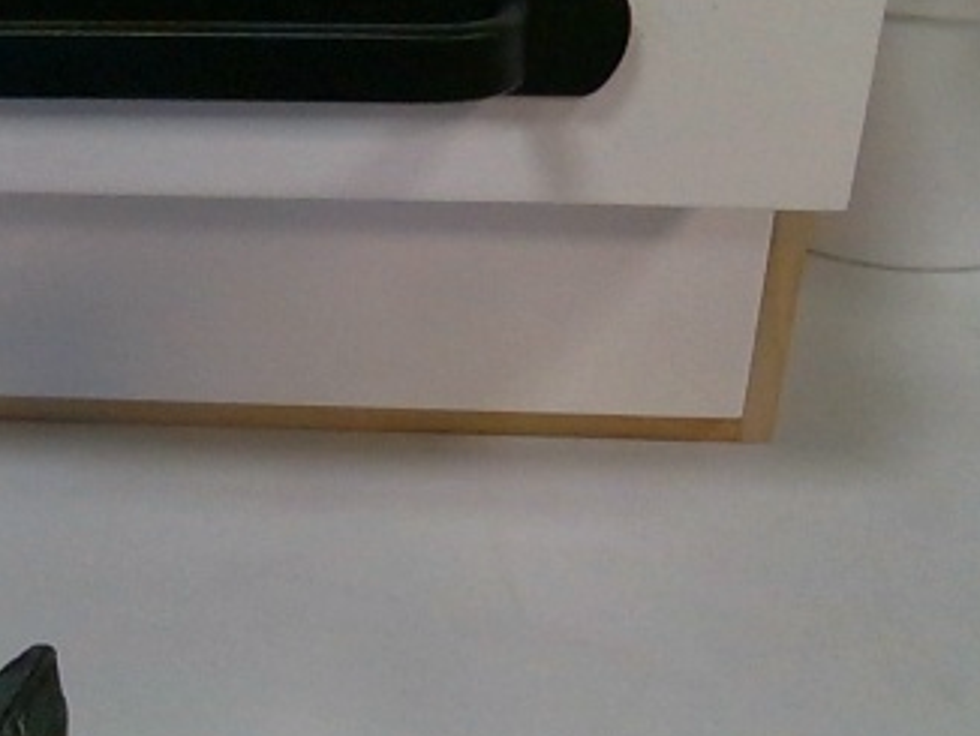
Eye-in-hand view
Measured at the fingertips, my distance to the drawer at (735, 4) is 19.0 cm.
